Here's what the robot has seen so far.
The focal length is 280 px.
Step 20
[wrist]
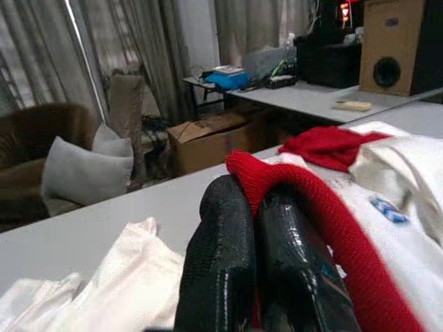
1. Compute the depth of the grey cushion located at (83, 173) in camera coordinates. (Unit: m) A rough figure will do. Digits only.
1.05
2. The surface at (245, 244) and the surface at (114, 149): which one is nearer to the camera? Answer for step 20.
surface at (245, 244)
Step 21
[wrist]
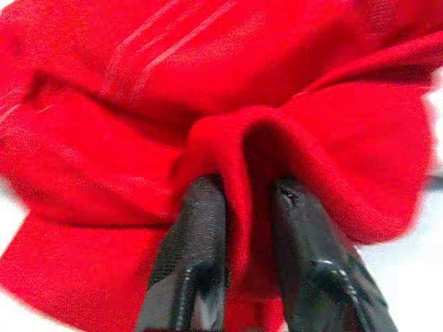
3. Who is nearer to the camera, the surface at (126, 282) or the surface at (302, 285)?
surface at (302, 285)
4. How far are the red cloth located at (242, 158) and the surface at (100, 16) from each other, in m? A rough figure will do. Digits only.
0.09
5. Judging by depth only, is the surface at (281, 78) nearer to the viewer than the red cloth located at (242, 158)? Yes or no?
no
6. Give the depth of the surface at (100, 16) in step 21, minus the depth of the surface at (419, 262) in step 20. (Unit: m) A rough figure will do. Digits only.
-0.18
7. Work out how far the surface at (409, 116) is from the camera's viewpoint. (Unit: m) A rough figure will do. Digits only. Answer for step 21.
0.10
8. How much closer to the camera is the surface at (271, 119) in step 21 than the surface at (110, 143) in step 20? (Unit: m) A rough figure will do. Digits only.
1.11
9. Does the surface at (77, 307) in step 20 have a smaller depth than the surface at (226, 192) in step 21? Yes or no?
no
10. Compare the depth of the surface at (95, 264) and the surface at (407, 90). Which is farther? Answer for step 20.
surface at (407, 90)
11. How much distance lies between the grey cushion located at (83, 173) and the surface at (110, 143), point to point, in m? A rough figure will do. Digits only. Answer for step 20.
0.19
